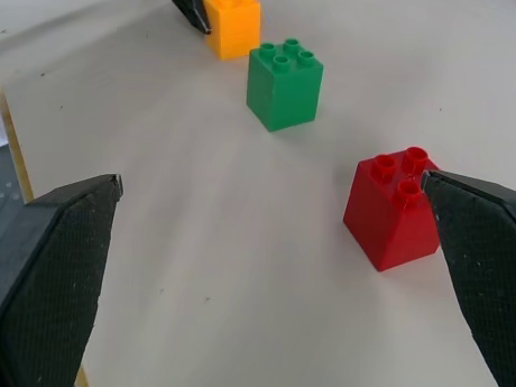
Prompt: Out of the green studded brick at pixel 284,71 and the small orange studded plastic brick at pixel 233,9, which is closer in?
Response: The green studded brick

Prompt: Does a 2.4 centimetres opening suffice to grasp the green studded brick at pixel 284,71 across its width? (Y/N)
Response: N

